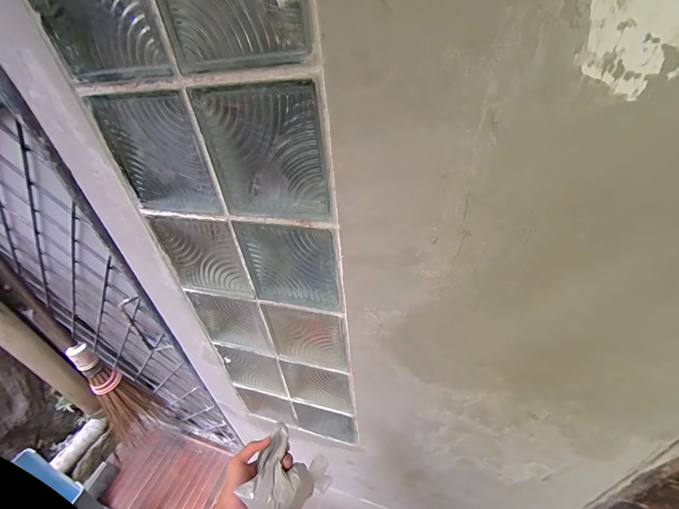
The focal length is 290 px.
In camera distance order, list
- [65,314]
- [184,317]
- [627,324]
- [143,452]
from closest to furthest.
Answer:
1. [627,324]
2. [184,317]
3. [65,314]
4. [143,452]

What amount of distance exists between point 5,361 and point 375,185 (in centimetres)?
150.1

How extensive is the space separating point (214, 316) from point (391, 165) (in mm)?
562

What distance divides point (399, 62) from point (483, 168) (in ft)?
0.474

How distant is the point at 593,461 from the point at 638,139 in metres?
0.622

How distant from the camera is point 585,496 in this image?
0.645 meters

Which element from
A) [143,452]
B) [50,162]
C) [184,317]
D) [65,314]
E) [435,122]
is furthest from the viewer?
[143,452]

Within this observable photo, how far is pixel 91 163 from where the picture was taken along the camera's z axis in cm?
48.4

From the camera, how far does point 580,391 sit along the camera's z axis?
471 millimetres

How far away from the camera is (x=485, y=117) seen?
11.66 inches

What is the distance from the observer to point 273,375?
0.769m

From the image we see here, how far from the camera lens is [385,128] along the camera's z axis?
1.089 feet

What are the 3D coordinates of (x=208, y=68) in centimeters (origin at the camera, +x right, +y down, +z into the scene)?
(-15.9, -22.6, 34.9)

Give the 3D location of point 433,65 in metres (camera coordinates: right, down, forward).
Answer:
(0.093, -0.186, 0.284)

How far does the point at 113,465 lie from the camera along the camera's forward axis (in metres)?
1.297

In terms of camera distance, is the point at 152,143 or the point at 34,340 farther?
the point at 34,340

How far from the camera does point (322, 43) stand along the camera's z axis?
0.979 ft

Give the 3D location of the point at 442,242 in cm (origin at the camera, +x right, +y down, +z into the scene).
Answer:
(14.2, -1.7, 39.6)

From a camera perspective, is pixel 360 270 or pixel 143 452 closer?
pixel 360 270

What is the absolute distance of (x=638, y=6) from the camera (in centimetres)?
22.5

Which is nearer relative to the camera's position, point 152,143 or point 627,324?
point 627,324

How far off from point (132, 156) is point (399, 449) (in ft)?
3.056

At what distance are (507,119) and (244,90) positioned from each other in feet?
0.986
